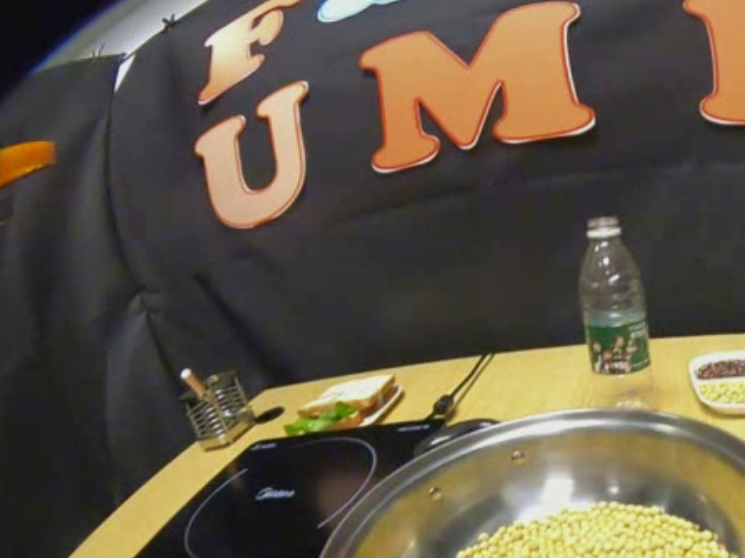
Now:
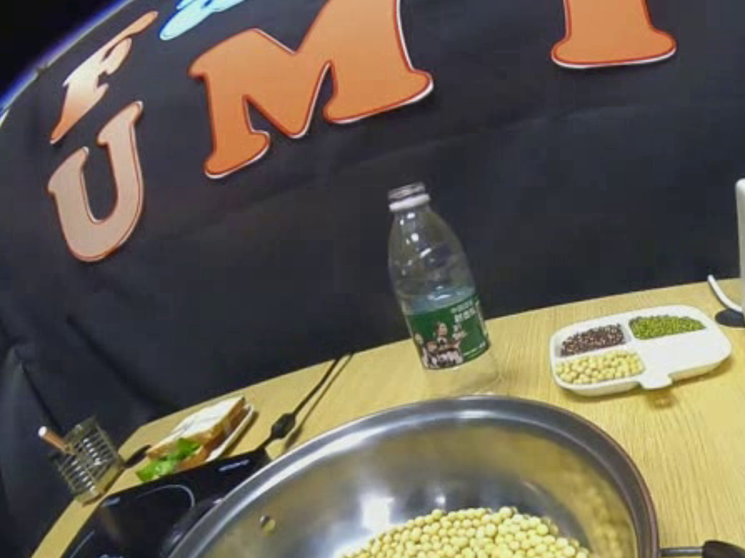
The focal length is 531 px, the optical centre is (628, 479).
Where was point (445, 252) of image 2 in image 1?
[628, 279]
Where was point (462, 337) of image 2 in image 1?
[633, 351]
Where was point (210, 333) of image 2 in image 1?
[353, 316]
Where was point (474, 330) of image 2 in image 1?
[642, 347]
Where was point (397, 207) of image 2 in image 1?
[594, 234]
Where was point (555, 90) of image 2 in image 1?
[700, 140]
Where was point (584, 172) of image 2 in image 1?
[722, 220]
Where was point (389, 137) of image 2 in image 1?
[549, 162]
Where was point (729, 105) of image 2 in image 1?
out of view
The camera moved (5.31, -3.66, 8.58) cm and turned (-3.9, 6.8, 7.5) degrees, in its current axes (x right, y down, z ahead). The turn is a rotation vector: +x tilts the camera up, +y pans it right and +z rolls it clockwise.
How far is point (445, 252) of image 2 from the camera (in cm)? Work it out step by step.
Same point in image 1: (628, 279)
Lens distortion: too large to triangulate
Depth ≈ 34.1 cm
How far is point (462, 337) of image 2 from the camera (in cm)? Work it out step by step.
Same point in image 1: (633, 351)
Lens distortion: too large to triangulate
Depth ≈ 37.5 cm
